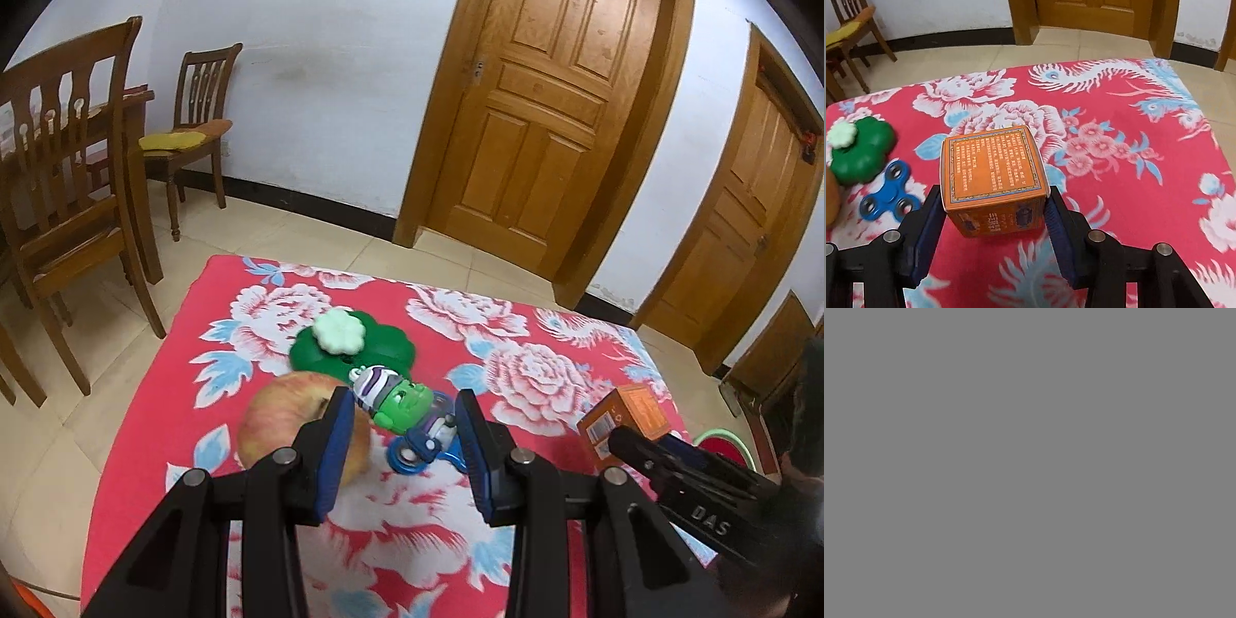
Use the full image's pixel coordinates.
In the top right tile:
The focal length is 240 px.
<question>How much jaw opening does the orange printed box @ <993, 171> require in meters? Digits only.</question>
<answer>0.048</answer>
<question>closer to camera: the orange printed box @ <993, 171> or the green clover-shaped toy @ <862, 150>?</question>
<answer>orange printed box</answer>
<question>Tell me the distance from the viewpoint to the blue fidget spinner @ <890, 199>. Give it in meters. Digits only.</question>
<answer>0.195</answer>
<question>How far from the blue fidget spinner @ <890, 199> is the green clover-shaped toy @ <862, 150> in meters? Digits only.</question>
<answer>0.071</answer>
